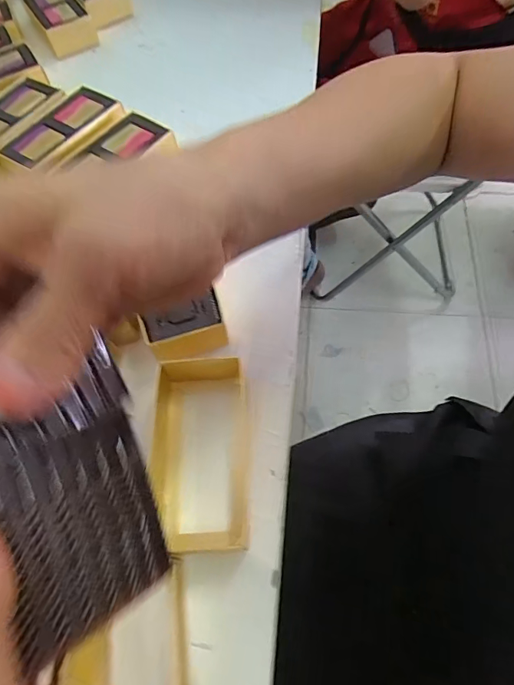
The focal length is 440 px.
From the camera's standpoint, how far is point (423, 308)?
1.163 meters

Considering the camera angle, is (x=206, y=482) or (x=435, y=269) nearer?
(x=206, y=482)

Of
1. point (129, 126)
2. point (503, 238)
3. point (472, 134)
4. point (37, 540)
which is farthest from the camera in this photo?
point (503, 238)

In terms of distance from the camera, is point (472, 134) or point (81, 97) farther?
point (81, 97)

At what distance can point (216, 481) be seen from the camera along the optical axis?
0.281m

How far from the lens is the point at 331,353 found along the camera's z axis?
3.636 feet

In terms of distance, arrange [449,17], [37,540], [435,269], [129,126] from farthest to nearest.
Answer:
[435,269] > [449,17] > [129,126] > [37,540]

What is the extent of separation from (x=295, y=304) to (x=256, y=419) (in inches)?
3.99

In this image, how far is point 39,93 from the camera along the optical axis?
1.418ft

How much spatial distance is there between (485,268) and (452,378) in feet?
1.389

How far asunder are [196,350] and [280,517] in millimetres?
127

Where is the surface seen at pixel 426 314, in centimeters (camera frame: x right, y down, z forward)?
(45.5, -7.3, 116.4)

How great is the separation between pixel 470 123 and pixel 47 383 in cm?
27.2

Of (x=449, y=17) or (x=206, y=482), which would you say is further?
(x=449, y=17)

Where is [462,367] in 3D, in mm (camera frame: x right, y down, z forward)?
(504, 61, 1064)

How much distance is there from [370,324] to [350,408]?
0.796ft

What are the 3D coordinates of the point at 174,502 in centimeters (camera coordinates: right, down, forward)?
(-5.2, 10.1, 27.5)

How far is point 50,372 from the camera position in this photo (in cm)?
12.7

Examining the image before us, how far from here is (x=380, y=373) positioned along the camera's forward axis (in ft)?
3.551

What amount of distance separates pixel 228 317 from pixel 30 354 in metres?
0.219

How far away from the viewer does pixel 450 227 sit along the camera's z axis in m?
1.154

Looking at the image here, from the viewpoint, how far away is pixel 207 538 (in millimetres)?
263

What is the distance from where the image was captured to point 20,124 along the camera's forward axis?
0.419 m
